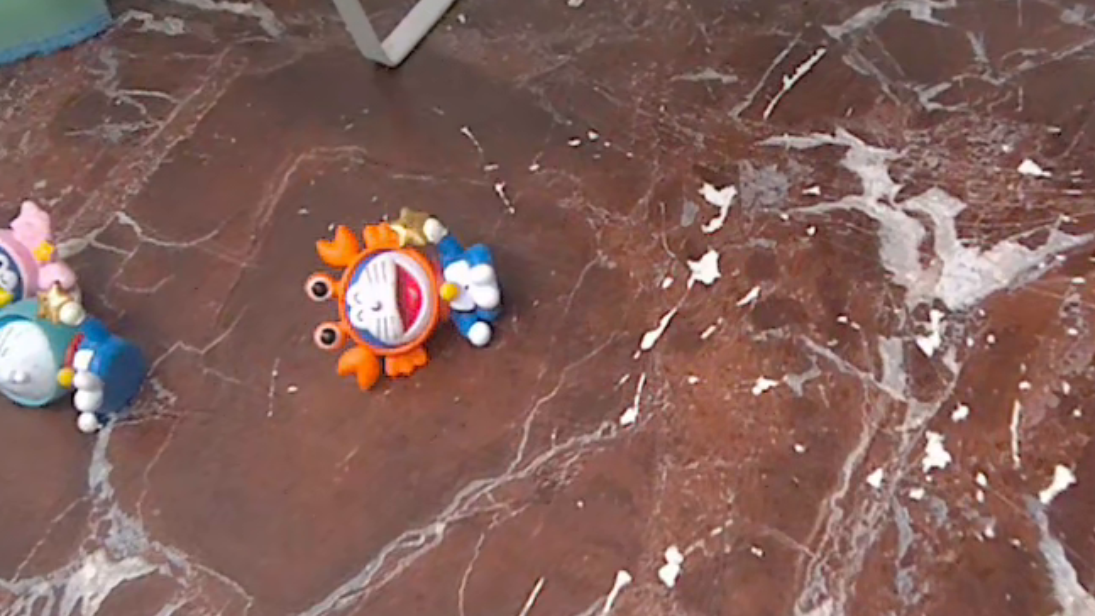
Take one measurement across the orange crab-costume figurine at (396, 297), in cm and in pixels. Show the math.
True span ≈ 4.3 cm
Edges: (335, 312), (496, 273)
Apparent span = √((496 - 335)² + (312 - 273)²) = 166 px
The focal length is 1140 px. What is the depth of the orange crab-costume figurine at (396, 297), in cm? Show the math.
Distance = focal length × true span / apparent span = 1140 × 4.3 / 166 = 29.5 cm
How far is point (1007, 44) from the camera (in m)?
0.352
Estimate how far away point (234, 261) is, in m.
0.362
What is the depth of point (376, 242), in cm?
31.5
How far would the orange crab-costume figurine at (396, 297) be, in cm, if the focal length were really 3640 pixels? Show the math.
Distance = focal length × true span / apparent span = 3640 × 4.3 / 166 = 94.3 cm
